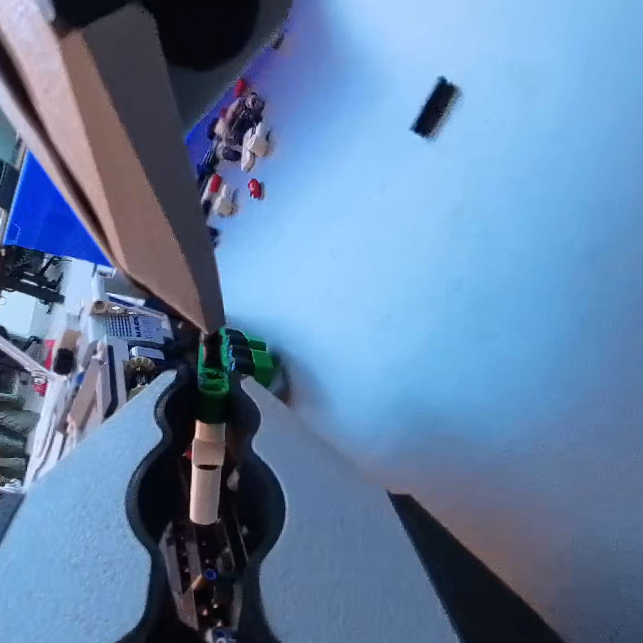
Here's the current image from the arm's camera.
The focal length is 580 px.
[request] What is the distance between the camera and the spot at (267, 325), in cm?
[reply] It's 25.4 cm away.
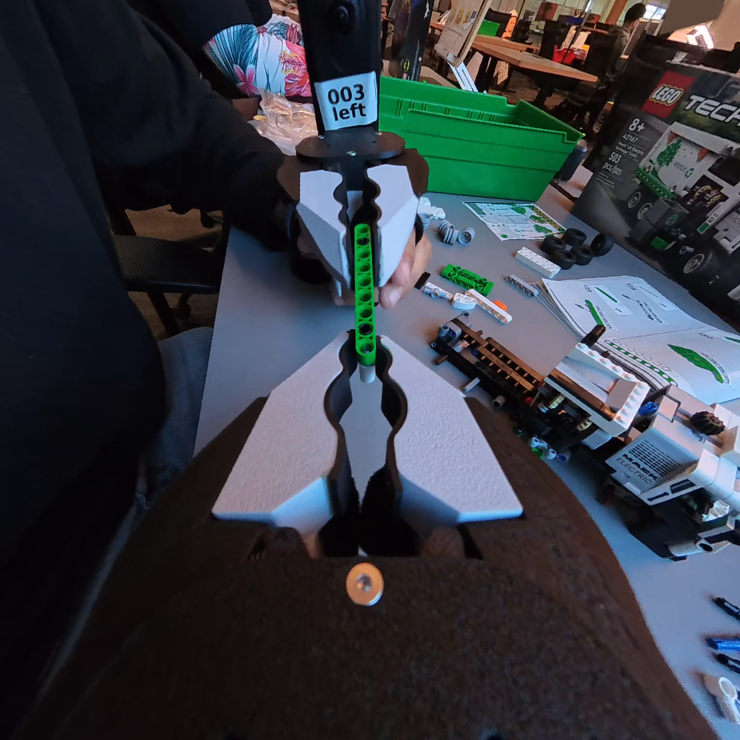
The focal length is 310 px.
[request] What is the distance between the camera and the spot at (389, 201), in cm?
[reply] It's 16.0 cm away.
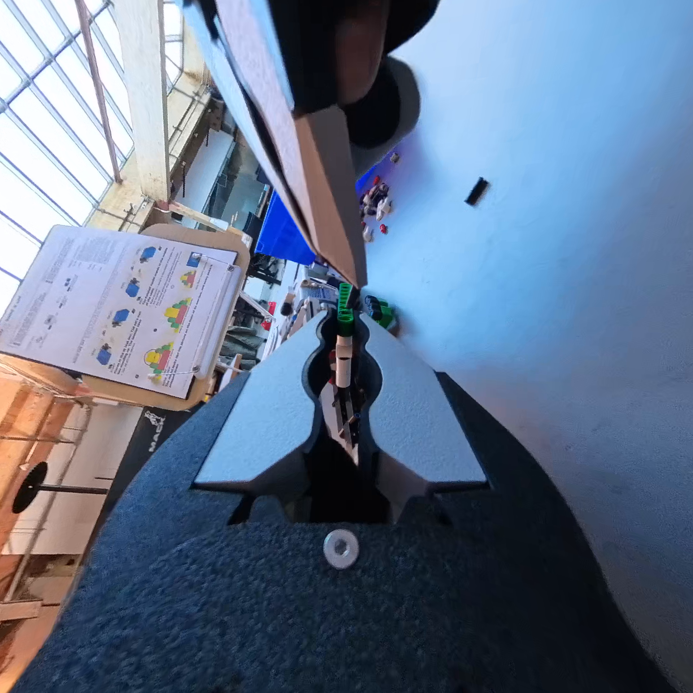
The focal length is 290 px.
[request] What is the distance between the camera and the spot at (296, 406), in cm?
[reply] It's 8.3 cm away.
